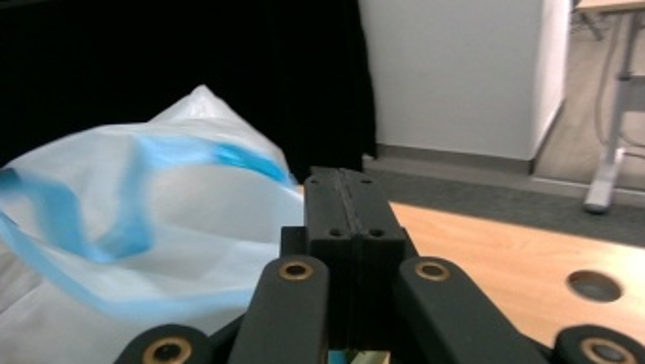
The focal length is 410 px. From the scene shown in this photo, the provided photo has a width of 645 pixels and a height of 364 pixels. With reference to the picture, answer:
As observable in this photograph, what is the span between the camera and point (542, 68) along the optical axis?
1.698m

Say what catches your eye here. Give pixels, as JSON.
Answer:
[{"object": "bag", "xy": [138, 229]}]

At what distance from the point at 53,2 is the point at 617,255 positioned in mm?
1331

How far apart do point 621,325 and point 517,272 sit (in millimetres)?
107

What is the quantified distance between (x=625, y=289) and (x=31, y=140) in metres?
1.309

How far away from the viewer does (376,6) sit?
1.830m

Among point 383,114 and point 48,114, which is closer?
point 48,114

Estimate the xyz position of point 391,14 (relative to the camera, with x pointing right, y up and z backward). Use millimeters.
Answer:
(300, 739, -1814)

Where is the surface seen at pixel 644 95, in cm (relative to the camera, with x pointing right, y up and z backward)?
(119.0, 32.2, -157.0)

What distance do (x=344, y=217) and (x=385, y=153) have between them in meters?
2.118

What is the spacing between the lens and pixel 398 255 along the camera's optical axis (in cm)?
7.9

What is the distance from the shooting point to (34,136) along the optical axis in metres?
1.089

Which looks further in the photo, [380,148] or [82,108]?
[380,148]

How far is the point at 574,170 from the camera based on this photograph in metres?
1.782

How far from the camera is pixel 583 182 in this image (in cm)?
169.8

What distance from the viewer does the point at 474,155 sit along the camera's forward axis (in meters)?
1.928

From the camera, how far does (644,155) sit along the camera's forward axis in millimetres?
1814

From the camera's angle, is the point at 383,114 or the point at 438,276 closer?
the point at 438,276
